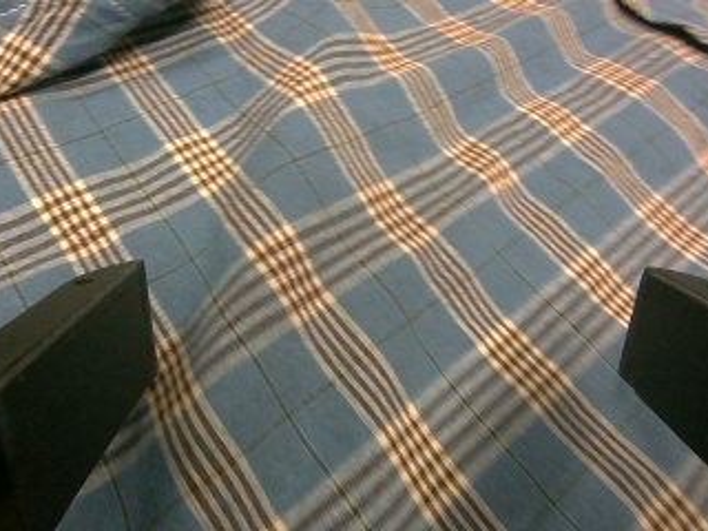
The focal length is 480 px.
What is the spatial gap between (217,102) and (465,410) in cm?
9.9

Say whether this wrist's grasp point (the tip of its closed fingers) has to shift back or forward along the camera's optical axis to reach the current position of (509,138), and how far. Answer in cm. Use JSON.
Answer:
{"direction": "forward", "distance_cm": 2.4}

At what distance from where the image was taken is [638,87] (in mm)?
157

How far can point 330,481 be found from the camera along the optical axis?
8.7 centimetres

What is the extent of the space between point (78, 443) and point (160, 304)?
0.038m

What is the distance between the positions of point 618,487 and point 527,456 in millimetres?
18

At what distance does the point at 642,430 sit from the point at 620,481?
0.013 metres

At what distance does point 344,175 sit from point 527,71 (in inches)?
3.08

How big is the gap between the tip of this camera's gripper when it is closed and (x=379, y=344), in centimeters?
1.6

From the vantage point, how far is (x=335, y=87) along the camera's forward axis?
0.426 ft

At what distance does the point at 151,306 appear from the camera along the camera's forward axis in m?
0.098

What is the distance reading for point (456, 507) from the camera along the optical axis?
8.8 cm

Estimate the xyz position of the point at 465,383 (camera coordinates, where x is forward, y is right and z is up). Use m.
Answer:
(0.099, 0.023, -0.024)

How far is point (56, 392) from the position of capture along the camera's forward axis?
6.0 cm

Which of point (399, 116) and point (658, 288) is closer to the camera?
point (658, 288)

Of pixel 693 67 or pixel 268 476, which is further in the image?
pixel 693 67

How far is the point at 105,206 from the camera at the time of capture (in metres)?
0.107

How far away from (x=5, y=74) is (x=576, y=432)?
0.157 metres

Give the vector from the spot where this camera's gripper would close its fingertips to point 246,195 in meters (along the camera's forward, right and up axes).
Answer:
(0.001, -0.033, 0.023)

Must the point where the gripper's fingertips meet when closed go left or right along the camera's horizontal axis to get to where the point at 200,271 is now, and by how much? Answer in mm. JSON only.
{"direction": "left", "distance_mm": 41}

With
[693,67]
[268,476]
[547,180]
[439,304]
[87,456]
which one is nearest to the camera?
[87,456]

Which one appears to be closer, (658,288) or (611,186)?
(658,288)

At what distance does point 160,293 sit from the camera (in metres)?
0.099

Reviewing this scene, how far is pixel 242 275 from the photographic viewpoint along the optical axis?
103 millimetres

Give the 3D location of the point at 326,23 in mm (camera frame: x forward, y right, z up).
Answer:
(146, -9, 74)

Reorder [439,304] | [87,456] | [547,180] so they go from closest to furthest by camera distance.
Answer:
[87,456], [439,304], [547,180]

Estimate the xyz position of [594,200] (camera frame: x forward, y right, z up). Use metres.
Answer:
(0.129, 0.064, 0.017)
